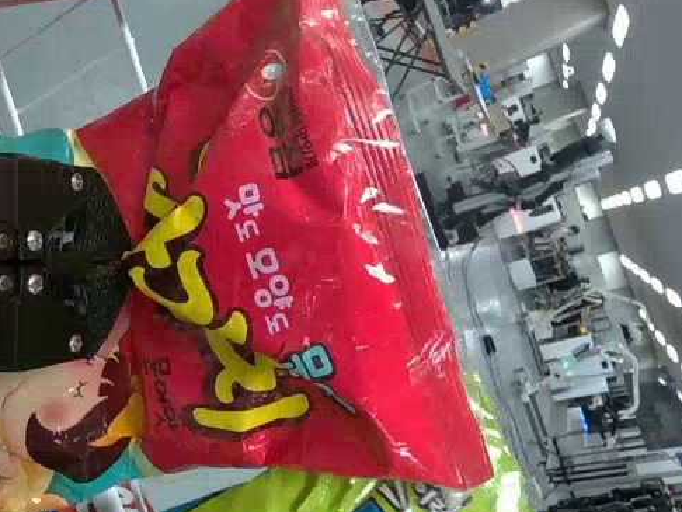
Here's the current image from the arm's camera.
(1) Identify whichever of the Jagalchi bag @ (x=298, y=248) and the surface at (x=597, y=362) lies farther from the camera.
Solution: My answer is the surface at (x=597, y=362).
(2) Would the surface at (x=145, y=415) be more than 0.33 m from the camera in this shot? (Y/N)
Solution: N
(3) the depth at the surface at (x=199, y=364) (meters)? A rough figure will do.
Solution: It's 0.18 m away.
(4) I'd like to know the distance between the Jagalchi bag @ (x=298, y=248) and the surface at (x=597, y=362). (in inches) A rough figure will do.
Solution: My estimate is 251 in.
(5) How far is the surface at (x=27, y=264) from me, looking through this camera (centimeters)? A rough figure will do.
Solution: The camera is 12 cm from the surface at (x=27, y=264).
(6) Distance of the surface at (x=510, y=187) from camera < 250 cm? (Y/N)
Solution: N
